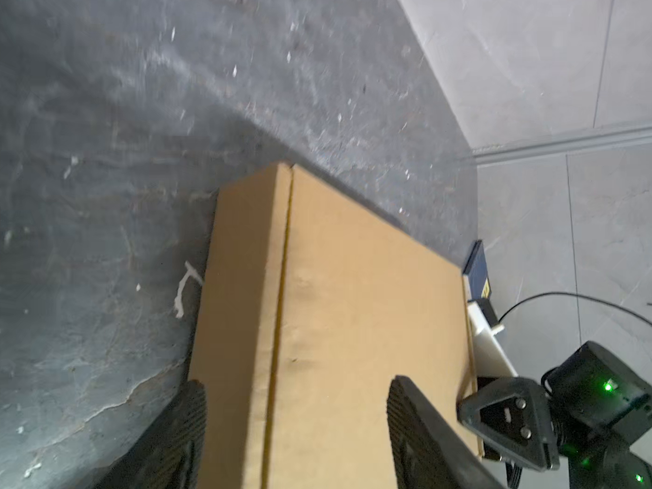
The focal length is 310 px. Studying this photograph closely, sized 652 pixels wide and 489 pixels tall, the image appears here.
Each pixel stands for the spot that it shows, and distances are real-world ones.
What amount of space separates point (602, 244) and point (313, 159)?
762mm

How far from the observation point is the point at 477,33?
19.56 inches

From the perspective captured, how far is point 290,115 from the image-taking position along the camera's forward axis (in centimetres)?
22.0

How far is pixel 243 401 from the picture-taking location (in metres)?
0.118

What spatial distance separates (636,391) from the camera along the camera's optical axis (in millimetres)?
329

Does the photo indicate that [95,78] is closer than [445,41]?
Yes

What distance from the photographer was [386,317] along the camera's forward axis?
0.202 metres

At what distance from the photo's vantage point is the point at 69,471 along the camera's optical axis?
4.50 inches

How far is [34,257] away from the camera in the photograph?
0.340ft

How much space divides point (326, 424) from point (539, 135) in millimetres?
852

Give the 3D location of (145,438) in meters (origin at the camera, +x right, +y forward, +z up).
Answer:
(-0.043, 0.073, -0.042)

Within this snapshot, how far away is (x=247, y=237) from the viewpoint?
5.57 inches

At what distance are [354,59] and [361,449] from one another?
0.979 ft

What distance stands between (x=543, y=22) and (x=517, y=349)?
2.019 feet

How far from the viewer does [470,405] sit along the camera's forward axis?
29.0cm

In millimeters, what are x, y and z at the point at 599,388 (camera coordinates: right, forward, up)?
(259, 335, -127)

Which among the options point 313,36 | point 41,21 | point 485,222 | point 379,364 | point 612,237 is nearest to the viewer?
point 41,21

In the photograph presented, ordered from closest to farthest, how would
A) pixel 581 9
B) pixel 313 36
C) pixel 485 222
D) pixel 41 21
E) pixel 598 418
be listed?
pixel 41 21 → pixel 313 36 → pixel 598 418 → pixel 581 9 → pixel 485 222

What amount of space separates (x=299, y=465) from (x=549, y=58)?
0.676m

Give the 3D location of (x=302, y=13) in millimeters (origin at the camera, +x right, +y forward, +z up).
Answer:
(-19, 233, 170)

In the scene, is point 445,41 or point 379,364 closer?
point 379,364

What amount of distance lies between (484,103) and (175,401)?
2.446 ft

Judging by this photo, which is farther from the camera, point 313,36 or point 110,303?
point 313,36
